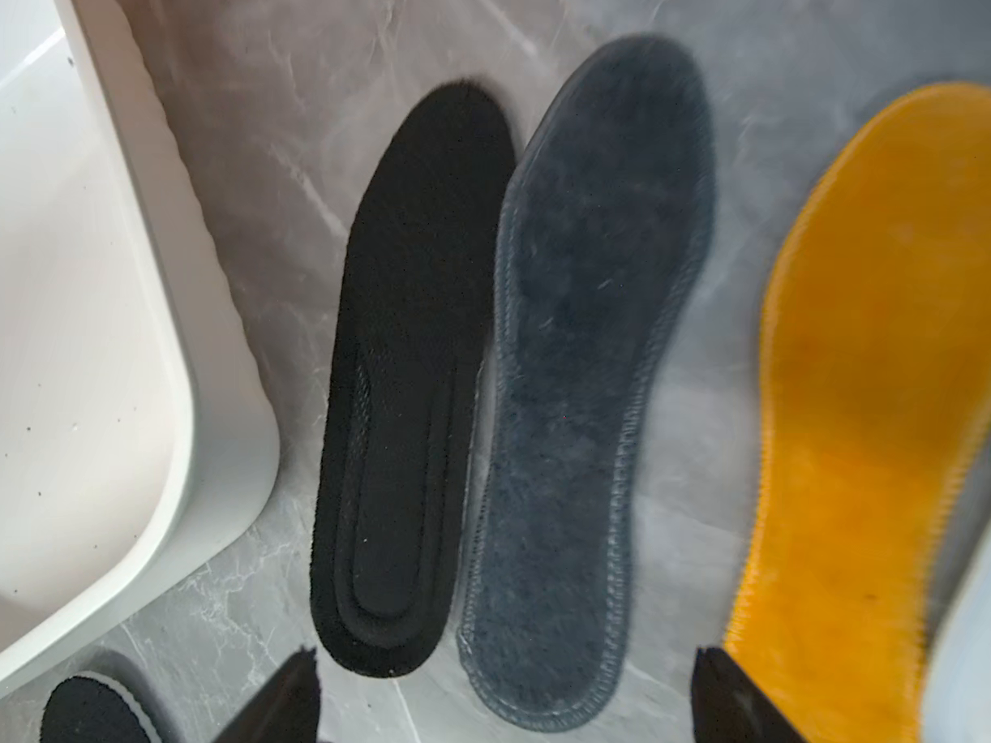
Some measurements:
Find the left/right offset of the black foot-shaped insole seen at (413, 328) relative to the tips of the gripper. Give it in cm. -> 4.3 centimetres to the left
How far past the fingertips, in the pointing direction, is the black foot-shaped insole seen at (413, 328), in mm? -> 160 millimetres
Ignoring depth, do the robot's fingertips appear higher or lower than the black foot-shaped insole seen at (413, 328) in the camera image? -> lower
